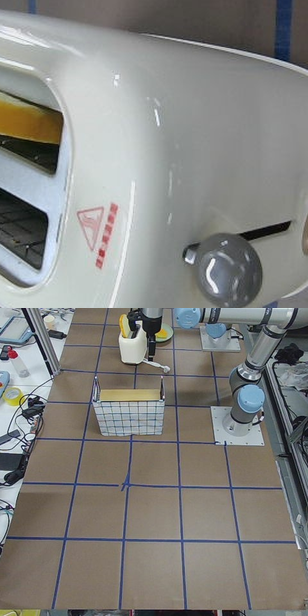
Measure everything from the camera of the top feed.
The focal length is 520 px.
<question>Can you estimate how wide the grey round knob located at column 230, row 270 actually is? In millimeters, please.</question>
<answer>22</answer>
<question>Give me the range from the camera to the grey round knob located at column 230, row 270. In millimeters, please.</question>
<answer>165</answer>
